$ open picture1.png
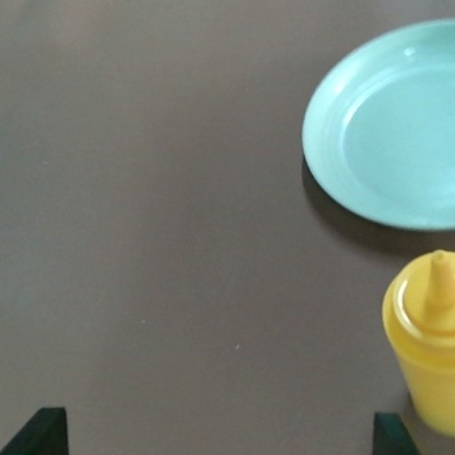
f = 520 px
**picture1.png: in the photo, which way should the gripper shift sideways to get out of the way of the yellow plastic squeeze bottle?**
left

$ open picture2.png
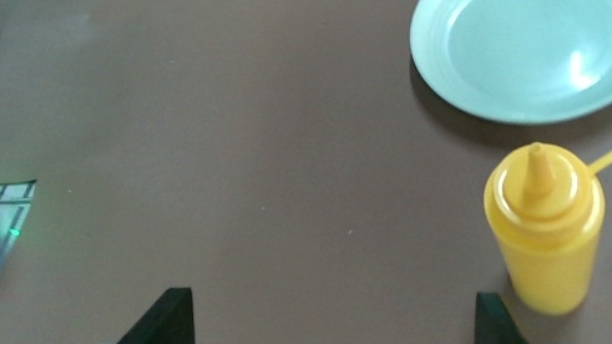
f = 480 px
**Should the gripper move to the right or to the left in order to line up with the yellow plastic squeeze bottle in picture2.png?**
right

